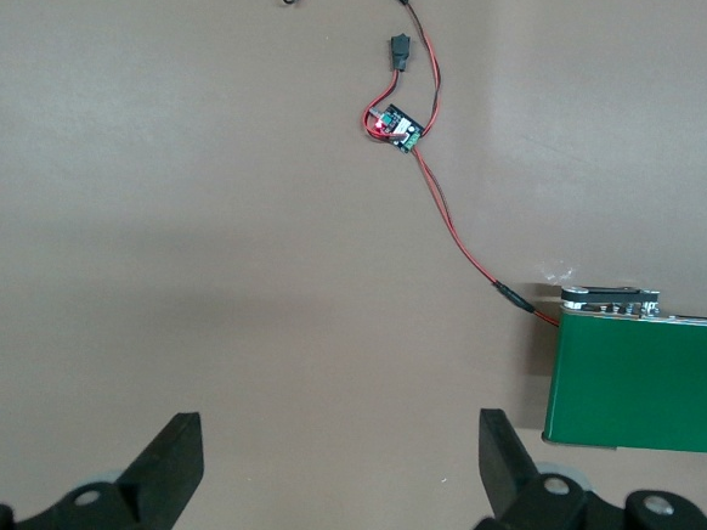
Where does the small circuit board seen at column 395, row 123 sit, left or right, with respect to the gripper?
Right.
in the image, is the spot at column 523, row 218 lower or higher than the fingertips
Higher.
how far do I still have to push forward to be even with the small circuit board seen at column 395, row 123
~38.8 cm.
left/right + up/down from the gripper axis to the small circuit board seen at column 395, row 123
Right 3.5 cm, then up 16.6 cm.
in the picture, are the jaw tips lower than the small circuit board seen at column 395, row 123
Yes.
